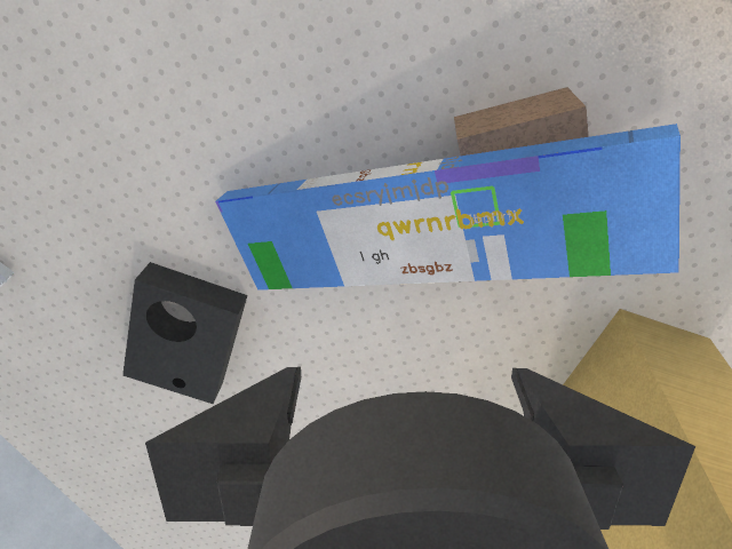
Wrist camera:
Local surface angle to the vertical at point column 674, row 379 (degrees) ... 0
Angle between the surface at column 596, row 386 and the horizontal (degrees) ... 90
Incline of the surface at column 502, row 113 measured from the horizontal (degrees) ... 90
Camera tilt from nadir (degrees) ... 33
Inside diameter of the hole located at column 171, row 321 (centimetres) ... 3
